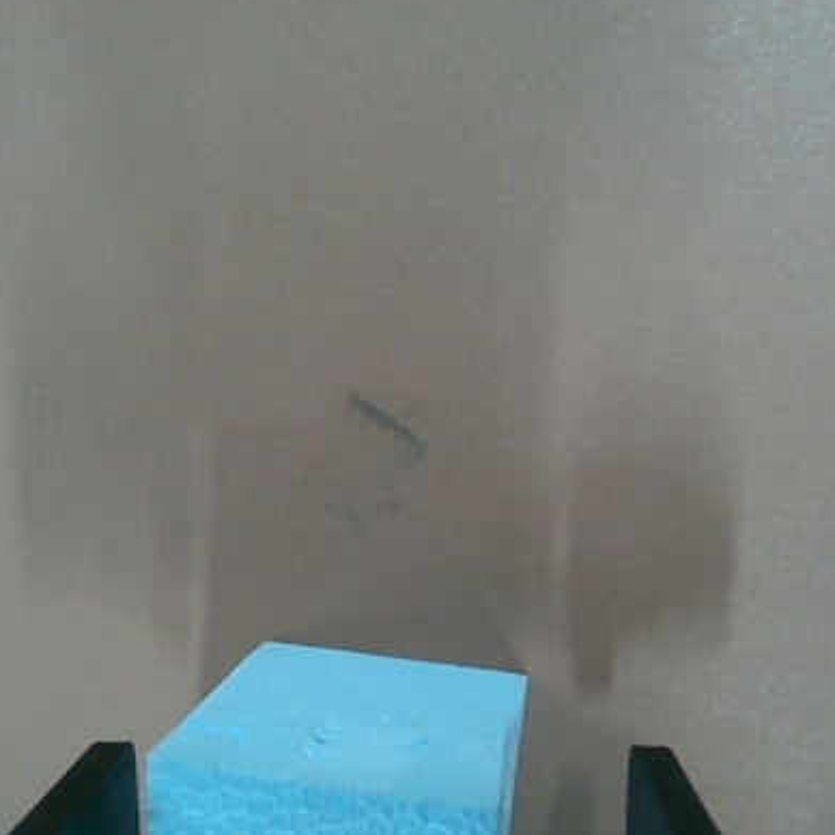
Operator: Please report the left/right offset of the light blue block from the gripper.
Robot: left: 0.2 inches
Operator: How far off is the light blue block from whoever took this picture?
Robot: 5.0 inches
